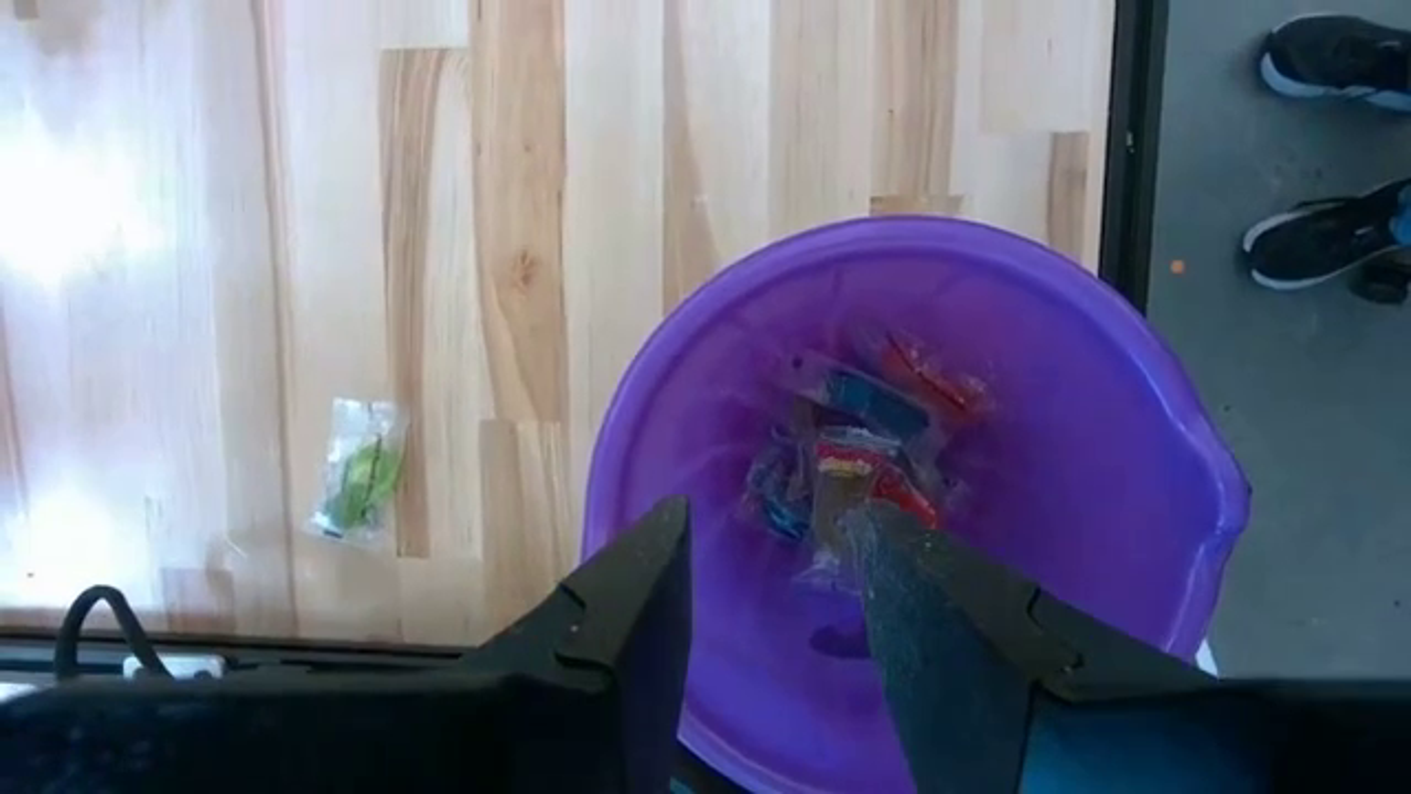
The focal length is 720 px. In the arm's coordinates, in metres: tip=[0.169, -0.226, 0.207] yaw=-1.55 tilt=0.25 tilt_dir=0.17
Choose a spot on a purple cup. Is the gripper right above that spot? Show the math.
Purple cup: pixel (664, 356)
Spot straight below the gripper: (756, 409)
Offset right in the picture ≈ -0.026 m
Offset up in the picture ≈ 0.025 m
Picture right, in the arm's axes = (cos(yaw), sin(yaw)) = (cos(-1.55), sin(-1.55)) = (0.021, -1.000)
Picture up, in the arm's axes = (-sin(yaw), cos(yaw)) = (1.000, 0.021)
Move = offset right * picture right + offset up * picture up = -0.026 * (0.021, -1.000) + 0.025 * (1.000, 0.021) = (0.024, 0.027) m
Goal = tip + move = (0.169, -0.226) + (0.024, 0.027) = (0.193, -0.199) m
Length of the move = sqrt(0.024^2 + 0.027^2) = 0.036 m
Lined up (within 0.02 m)? 0.036 >= 0.02, so no
